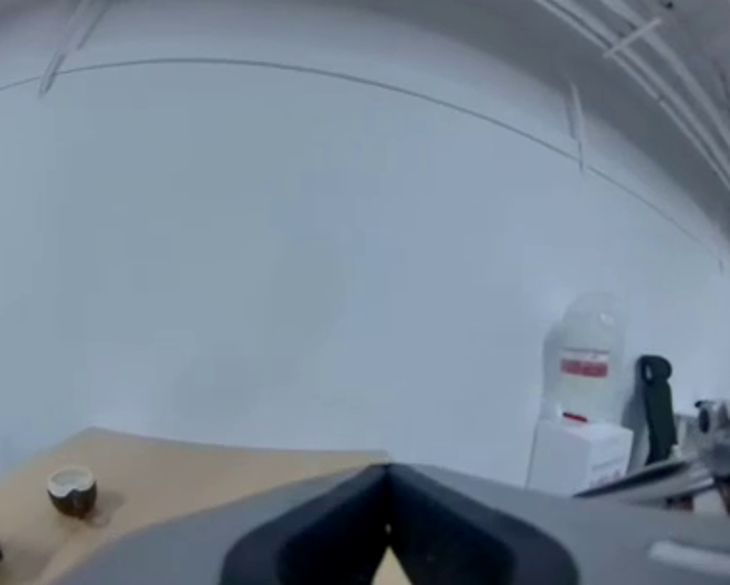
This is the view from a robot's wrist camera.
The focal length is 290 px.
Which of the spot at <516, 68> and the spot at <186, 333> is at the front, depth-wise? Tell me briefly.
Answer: The spot at <186, 333>, it seems.
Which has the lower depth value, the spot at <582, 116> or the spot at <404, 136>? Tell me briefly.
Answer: I'd say the spot at <404, 136>.
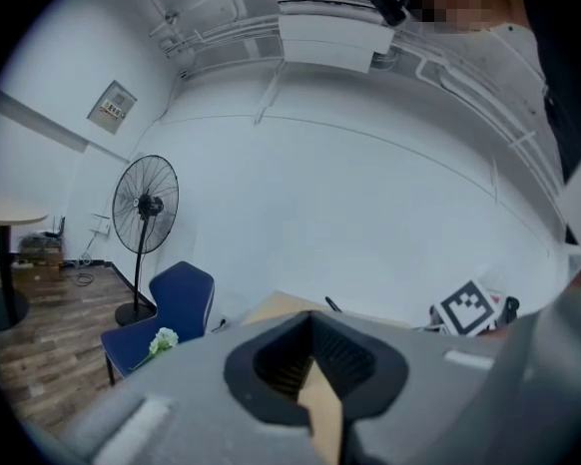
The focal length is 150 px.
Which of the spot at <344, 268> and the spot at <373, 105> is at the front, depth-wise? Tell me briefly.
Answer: The spot at <344, 268>, it seems.
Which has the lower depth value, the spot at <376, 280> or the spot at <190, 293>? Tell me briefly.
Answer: I'd say the spot at <190, 293>.
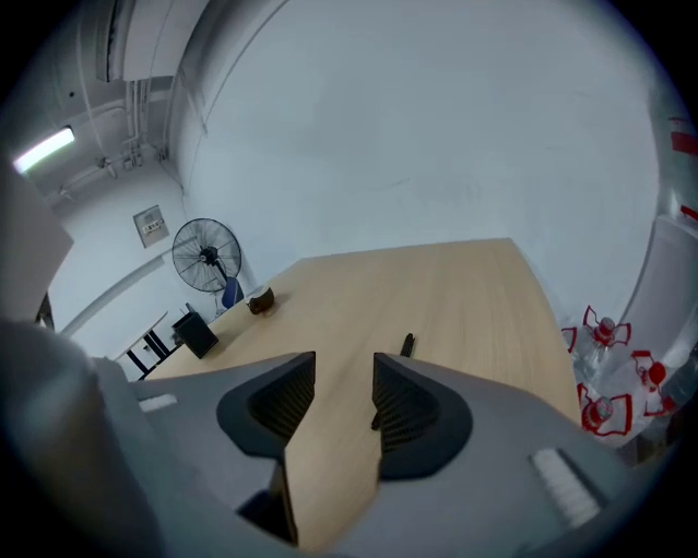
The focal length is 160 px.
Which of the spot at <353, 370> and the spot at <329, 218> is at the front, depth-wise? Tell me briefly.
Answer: The spot at <353, 370>, it seems.
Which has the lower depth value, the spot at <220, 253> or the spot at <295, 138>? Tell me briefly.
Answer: I'd say the spot at <295, 138>.
